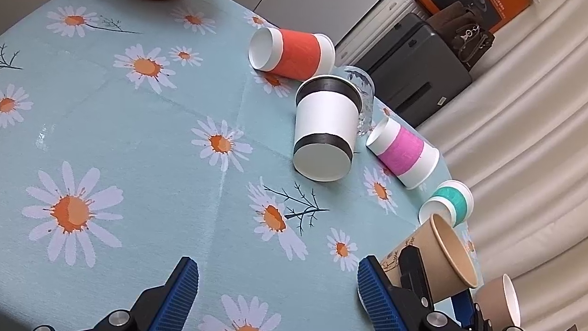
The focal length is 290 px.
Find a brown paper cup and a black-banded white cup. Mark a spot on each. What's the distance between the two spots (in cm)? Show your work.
Brown paper cup: at (448, 267), depth ≈ 17.0 cm
Black-banded white cup: at (329, 103), depth ≈ 26.8 cm
Difference across the image ≈ 15.2 cm
Depth difference = 26.8 - 17.0 = 9.8 cm
Total distance = √(difference across the image² + depth difference²) = √(15.2² + 9.8²) = 18.1 cm
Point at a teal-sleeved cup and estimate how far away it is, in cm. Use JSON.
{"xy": [451, 201], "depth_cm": 36.4}
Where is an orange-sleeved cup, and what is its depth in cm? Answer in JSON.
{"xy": [295, 55], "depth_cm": 31.9}
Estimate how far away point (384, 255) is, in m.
0.298
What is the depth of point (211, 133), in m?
0.240
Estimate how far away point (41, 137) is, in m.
0.144
